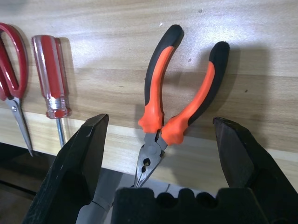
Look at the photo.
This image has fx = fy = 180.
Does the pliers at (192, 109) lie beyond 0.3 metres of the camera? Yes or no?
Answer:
No.
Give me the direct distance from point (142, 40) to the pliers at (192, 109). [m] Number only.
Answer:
0.076
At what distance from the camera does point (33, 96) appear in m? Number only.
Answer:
0.234
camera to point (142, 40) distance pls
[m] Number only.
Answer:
0.166
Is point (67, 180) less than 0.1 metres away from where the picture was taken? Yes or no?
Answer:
Yes.
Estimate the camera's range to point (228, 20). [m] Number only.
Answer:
0.138
